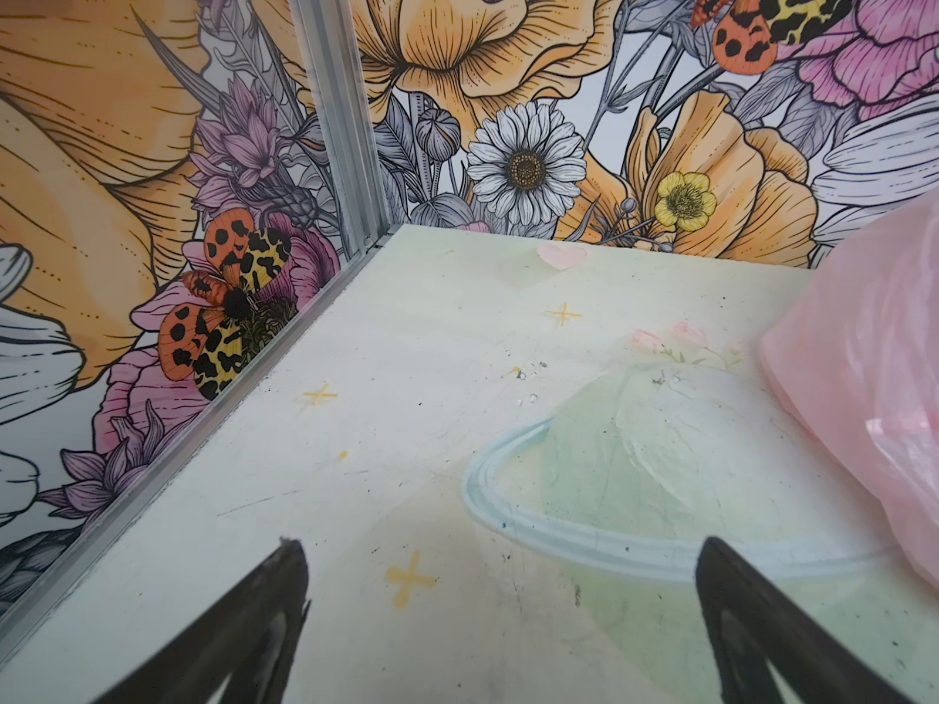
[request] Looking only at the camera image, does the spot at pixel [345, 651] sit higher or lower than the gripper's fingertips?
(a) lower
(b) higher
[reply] (a) lower
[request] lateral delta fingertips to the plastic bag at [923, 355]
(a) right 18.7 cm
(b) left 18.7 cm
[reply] (a) right 18.7 cm
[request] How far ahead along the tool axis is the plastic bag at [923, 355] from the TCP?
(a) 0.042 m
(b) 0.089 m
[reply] (b) 0.089 m
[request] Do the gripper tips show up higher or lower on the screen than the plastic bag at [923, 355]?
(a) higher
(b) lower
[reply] (b) lower
